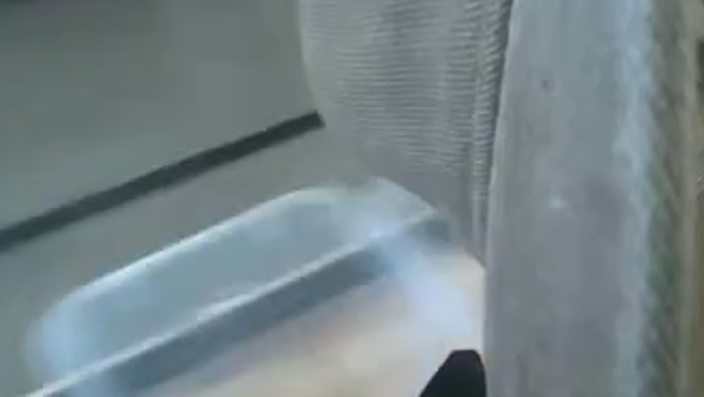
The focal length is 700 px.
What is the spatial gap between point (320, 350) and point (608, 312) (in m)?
0.493

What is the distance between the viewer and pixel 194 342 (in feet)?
1.792

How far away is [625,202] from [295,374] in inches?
19.16

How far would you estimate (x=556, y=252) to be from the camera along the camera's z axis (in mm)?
71

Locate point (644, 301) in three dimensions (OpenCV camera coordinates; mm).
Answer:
(29, 10, 64)

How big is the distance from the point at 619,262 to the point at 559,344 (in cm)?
1.1

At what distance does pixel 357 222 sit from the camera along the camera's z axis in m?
0.630

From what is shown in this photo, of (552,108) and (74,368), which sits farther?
(74,368)

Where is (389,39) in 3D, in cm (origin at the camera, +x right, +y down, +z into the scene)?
(0.7, -2.8, 12.6)

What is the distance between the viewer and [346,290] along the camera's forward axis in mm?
585

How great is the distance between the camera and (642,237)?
64mm

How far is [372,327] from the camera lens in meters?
0.561

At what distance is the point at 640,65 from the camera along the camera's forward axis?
6.6 cm

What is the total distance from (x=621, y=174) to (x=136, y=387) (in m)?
0.508

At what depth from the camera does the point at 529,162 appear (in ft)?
0.251
